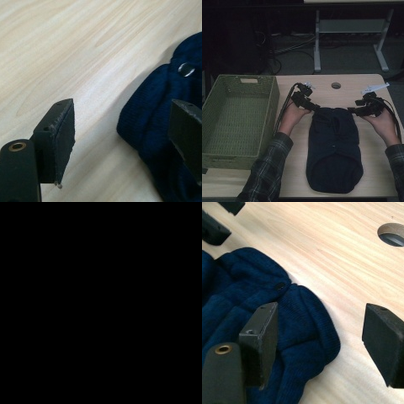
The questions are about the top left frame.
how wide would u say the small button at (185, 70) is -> Probably around 1.2 cm.
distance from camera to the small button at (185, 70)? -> Around 15.6 cm.
